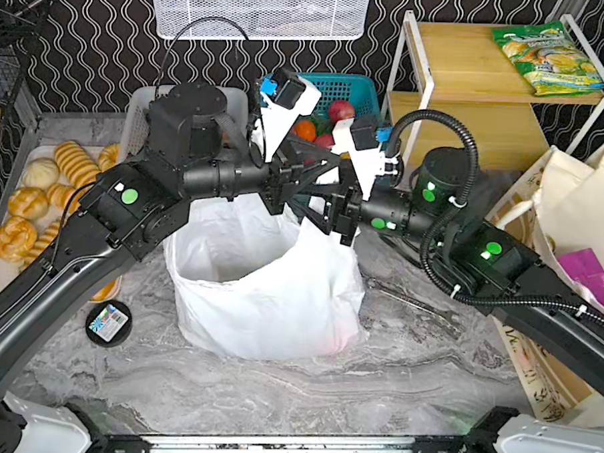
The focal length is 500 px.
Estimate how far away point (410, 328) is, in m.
0.90
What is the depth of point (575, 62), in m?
0.81
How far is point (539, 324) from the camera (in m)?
0.48
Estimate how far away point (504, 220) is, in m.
0.76
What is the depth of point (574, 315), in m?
0.47
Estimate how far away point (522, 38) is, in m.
0.85
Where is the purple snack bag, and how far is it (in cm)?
(584, 265), 80.5 cm
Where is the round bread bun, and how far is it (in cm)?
(18, 237), 96.4 cm
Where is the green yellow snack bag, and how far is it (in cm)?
(552, 64), 80.0 cm
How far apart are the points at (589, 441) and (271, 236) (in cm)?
49.0
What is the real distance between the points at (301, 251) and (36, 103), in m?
0.87
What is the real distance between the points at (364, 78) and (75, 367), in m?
0.86
